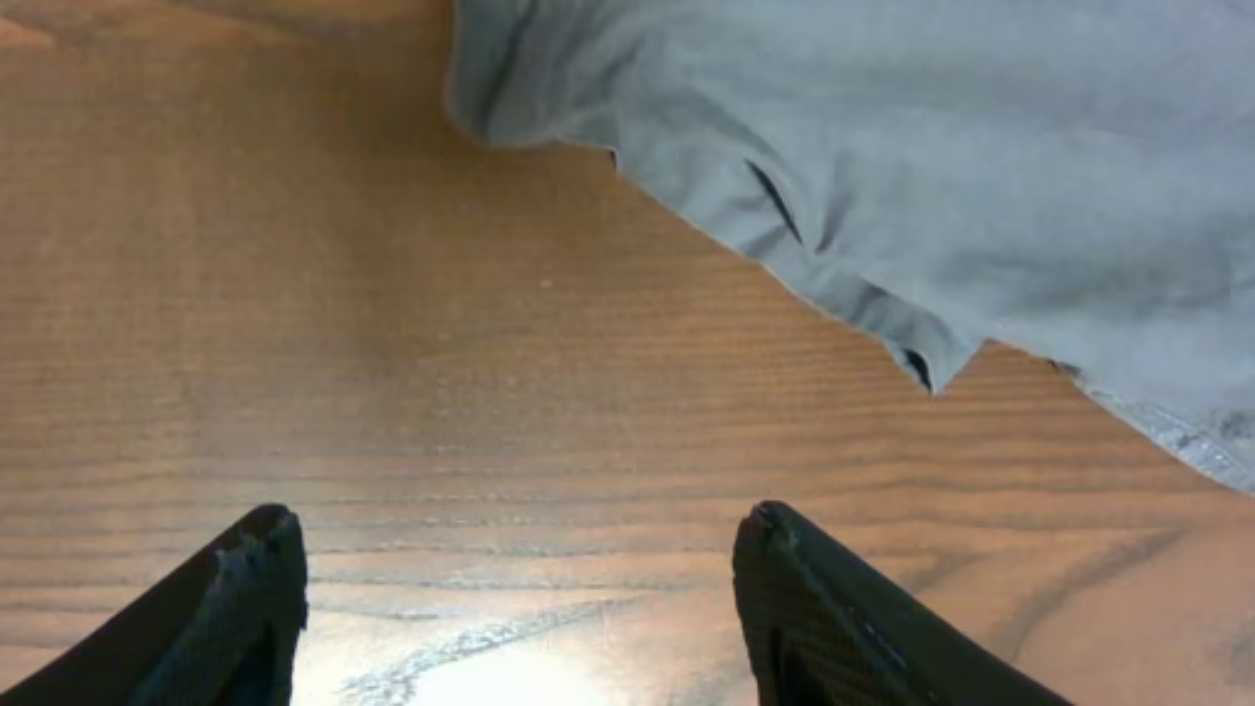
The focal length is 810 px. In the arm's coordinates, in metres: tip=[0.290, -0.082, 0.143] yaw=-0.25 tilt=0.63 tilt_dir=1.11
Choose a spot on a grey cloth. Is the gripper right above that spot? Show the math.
Grey cloth: at (917, 35)
Spot straight below the gripper: (445, 449)
Gap right in the image: about 0.156 m
Gap up in the image: about 0.138 m
Image right, in the arm's axes = (cos(yaw), sin(yaw)) = (cos(-0.25), sin(-0.25)) = (0.969, -0.247)
Image up, in the arm's axes = (-sin(yaw), cos(yaw)) = (0.247, 0.969)
Move = gap right * image right + gap up * image up = 0.156 * (0.969, -0.247) + 0.138 * (0.247, 0.969) = (0.185, 0.095) m
Target = tip + move = (0.290, -0.082) + (0.185, 0.095) = (0.475, 0.013) m
Distance to move = sqrt(0.185^2 + 0.095^2) = 0.208 m
Lined up (within 0.02 m)? 0.208 >= 0.02, so no
